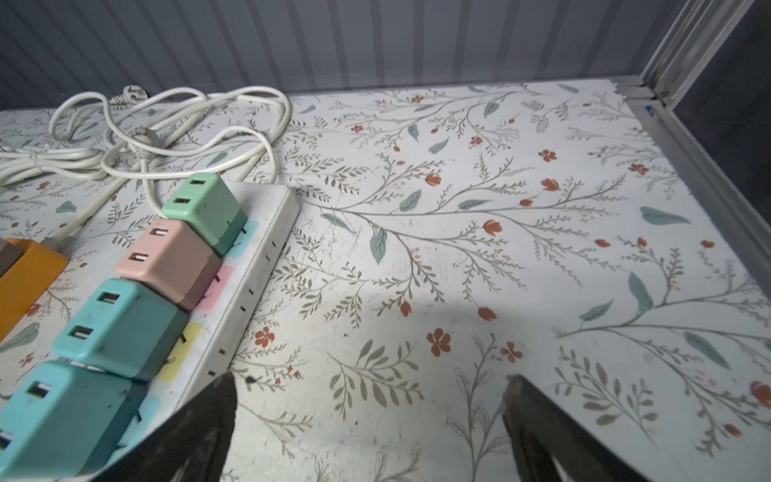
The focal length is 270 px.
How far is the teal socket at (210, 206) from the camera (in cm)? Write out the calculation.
Physical size ~ 3.7 cm
Edge pixels: (194, 230), (226, 186)
Size in pixels = sqrt((226 - 194)**2 + (230 - 186)**2) = 54 px
Distance from the camera = focal length * physical size / size in pixels = 270 * 3.7 / 54 = 18.5 cm
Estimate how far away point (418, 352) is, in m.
0.183
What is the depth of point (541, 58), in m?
0.365
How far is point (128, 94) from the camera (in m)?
0.478
